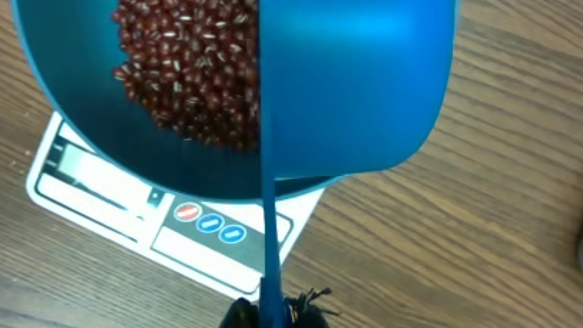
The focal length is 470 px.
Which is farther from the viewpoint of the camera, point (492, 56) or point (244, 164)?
point (492, 56)

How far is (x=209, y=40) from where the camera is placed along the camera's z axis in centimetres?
21.3

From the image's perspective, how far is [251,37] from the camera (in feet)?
0.698

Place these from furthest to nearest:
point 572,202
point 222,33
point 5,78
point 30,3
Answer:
point 572,202 > point 5,78 > point 222,33 > point 30,3

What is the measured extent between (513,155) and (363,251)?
11.3cm

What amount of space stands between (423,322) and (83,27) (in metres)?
0.264

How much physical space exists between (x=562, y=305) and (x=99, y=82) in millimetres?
315

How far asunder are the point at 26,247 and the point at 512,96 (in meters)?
0.313

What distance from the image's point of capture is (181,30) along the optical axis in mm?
214

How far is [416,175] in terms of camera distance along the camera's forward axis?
291mm

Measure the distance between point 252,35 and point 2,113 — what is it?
16.5 centimetres

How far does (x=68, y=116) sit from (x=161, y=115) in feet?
0.167

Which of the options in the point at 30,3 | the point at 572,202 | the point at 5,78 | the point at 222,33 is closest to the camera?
the point at 30,3

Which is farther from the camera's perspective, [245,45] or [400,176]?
[400,176]

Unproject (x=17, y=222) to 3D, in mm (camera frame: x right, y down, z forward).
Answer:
(-166, 36, 280)

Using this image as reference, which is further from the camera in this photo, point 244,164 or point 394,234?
point 394,234

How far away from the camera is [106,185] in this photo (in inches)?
10.34

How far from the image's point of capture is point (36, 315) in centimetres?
28.9

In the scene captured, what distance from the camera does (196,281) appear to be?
0.278 metres

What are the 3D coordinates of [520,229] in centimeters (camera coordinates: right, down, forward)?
(14.8, 4.3, 30.1)

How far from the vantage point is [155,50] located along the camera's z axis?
0.217 meters

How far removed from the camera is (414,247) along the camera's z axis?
0.977 ft

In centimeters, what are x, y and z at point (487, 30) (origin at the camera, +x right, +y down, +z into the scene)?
(11.9, -8.1, 28.1)
